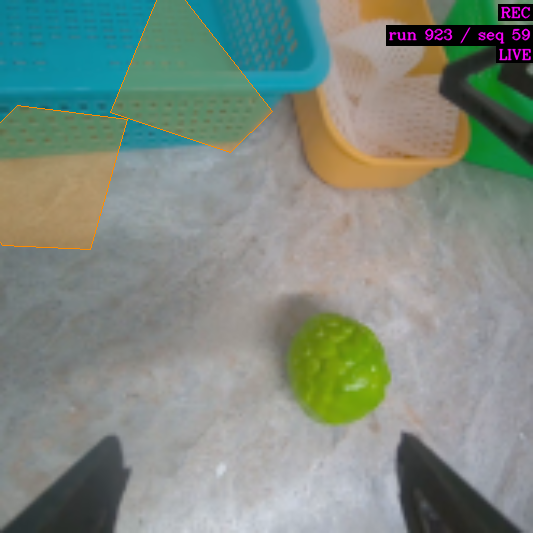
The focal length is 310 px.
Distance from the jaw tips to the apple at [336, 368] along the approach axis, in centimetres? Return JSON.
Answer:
{"answer_cm": 9.3}
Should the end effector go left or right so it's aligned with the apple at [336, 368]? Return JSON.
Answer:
{"answer": "right"}
